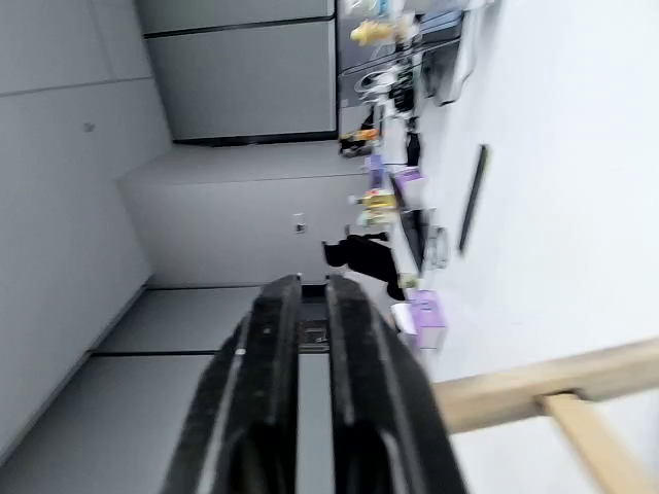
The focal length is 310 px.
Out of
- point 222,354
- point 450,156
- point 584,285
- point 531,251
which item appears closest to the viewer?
point 222,354

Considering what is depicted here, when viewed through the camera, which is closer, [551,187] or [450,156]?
[551,187]

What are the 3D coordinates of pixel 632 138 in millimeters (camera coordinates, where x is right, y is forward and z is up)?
(259, 258, 106)

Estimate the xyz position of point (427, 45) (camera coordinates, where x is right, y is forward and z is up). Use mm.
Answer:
(231, 688, 482)

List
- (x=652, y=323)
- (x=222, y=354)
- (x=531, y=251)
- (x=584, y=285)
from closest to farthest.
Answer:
1. (x=222, y=354)
2. (x=652, y=323)
3. (x=584, y=285)
4. (x=531, y=251)

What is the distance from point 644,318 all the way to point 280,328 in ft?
1.08

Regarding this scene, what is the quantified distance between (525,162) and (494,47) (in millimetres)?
211

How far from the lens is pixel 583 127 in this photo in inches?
12.28

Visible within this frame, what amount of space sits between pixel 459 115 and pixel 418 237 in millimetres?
344

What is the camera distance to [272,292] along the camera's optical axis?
0.264 feet

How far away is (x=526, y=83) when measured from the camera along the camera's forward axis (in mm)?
404

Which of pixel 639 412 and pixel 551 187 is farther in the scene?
pixel 551 187

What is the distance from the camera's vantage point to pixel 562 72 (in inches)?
13.24

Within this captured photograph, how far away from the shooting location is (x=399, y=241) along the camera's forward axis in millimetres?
1248

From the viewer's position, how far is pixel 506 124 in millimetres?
454

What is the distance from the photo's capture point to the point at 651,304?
0.24 metres

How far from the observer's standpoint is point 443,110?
719 mm

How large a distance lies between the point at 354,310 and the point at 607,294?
335 millimetres

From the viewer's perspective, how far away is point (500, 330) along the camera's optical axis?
0.48 meters

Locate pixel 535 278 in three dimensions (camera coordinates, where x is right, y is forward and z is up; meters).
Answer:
(0.269, 0.395, -0.017)

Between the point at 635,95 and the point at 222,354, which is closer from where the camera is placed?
the point at 222,354

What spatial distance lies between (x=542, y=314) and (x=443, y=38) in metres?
0.59

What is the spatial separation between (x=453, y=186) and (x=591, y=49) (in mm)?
372
